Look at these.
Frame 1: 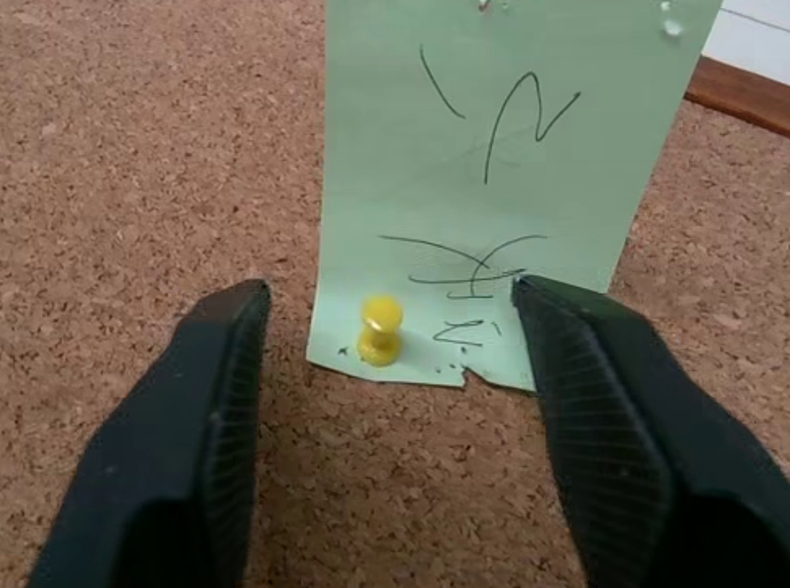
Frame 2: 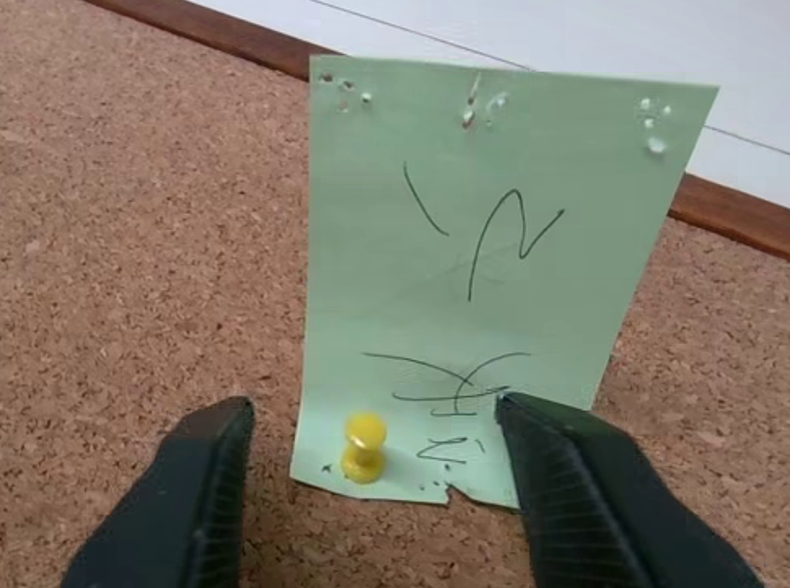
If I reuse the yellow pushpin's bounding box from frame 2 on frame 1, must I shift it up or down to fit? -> up
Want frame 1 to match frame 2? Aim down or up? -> up
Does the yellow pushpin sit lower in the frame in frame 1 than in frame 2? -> no
